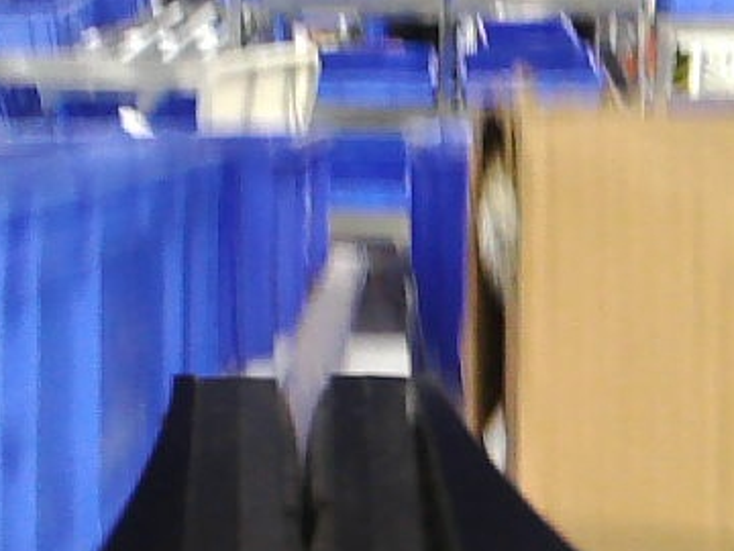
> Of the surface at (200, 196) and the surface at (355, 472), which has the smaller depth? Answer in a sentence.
I'd say the surface at (355, 472).
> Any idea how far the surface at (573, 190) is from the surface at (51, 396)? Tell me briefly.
About 19.9 centimeters.
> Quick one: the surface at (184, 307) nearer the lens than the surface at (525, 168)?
No.
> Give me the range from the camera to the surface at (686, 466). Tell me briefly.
Around 36.8 centimeters.
